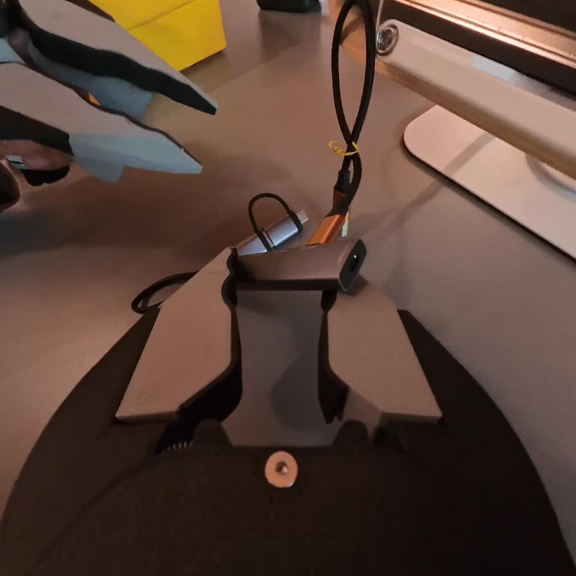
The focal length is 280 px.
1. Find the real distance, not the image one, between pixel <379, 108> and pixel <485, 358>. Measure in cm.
22.0 centimetres
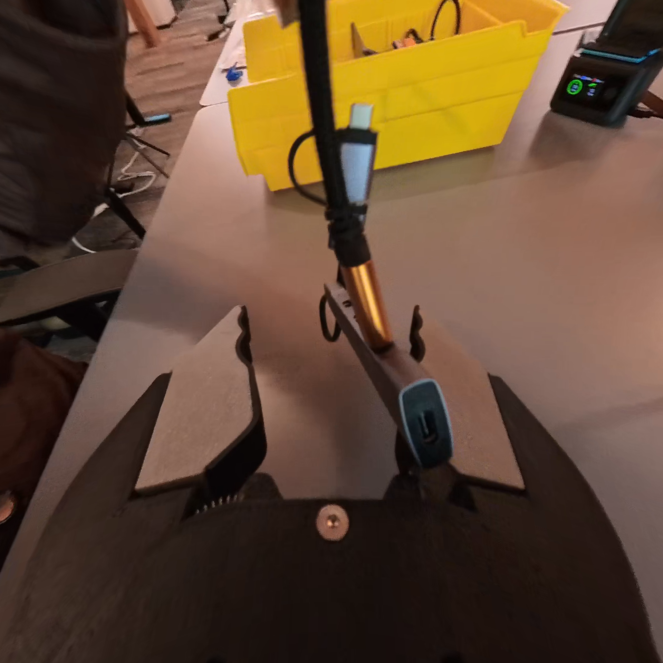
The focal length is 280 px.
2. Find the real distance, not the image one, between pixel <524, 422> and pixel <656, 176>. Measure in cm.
35.2 centimetres
